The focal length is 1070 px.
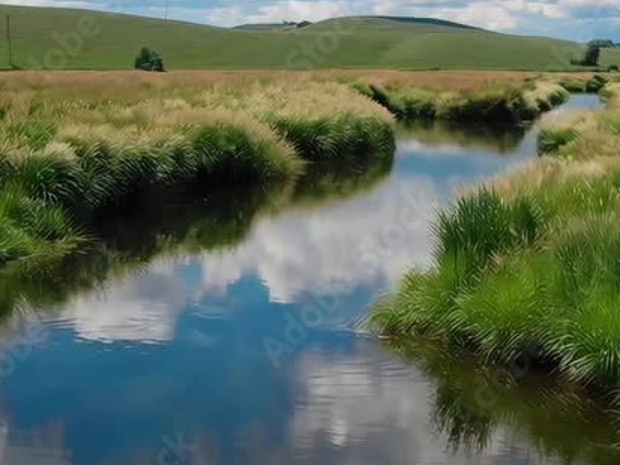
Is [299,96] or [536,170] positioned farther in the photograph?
[299,96]

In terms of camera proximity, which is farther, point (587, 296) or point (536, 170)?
point (536, 170)

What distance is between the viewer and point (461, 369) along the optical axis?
10.7 meters

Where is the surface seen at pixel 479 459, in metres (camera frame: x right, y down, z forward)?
(1.29, 1.74, 8.36)

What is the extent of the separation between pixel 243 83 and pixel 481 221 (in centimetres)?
3988

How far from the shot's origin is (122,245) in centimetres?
1728

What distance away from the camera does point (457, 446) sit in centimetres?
865

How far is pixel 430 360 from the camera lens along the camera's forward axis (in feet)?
36.1

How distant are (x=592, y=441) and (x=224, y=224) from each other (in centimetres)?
1172

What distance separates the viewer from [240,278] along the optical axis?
14.9m

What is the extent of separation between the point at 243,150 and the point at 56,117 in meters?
4.71

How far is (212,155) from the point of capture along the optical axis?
24.6 meters

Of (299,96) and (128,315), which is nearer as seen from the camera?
(128,315)

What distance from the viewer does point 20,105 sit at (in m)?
25.2

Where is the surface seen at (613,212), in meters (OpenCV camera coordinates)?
(3.31, -0.22, 12.26)

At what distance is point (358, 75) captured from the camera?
7514 centimetres

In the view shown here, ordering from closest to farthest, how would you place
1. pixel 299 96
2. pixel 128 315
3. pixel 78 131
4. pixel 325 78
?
pixel 128 315 < pixel 78 131 < pixel 299 96 < pixel 325 78

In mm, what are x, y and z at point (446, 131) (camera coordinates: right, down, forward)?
(5815, -4372, 47111)

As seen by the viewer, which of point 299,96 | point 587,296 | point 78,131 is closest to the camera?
point 587,296

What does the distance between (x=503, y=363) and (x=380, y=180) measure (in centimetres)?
1656

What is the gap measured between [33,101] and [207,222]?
10295 millimetres

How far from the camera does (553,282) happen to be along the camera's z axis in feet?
35.2

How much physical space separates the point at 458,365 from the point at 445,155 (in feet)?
76.7
